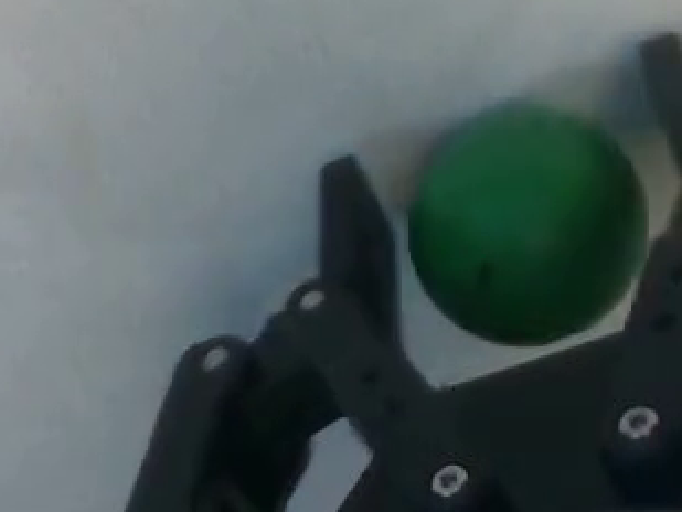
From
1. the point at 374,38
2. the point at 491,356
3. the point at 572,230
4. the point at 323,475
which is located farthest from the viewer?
the point at 323,475

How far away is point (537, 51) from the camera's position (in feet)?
0.807

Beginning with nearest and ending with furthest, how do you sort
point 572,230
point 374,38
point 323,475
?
point 572,230 < point 374,38 < point 323,475

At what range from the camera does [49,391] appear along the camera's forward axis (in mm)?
309

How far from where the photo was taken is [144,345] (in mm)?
298

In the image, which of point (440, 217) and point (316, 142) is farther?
point (316, 142)

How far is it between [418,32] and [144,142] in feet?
0.194

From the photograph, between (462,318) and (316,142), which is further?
(316,142)

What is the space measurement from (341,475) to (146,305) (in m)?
0.065

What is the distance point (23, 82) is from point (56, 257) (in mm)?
41

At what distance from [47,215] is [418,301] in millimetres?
79

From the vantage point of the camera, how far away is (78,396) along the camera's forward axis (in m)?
0.309

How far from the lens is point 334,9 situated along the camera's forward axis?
245mm

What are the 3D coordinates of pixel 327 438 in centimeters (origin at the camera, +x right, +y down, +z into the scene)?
(-0.3, 4.2, 31.0)

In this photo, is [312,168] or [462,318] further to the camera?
[312,168]

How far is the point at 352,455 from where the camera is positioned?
1.027ft

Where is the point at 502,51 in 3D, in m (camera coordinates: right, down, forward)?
(0.029, -0.037, 0.247)

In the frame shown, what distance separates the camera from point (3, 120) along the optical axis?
266mm

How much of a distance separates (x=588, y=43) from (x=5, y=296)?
0.136 metres

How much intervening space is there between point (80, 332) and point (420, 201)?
0.097m

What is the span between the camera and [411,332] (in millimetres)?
288

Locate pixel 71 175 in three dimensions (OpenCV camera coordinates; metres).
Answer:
(-0.054, -0.016, 0.272)

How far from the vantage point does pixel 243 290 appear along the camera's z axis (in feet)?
0.938
